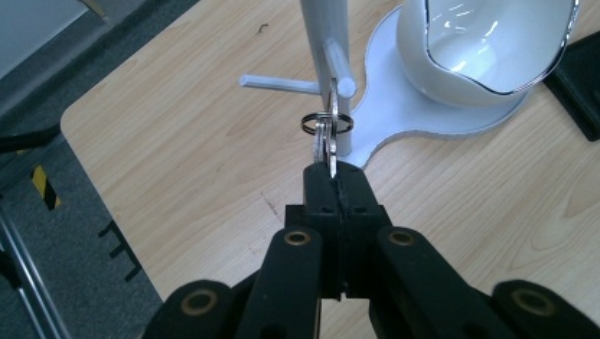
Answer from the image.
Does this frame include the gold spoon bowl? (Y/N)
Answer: N
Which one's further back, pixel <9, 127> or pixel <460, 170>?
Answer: pixel <9, 127>
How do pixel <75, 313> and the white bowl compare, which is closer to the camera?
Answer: white bowl
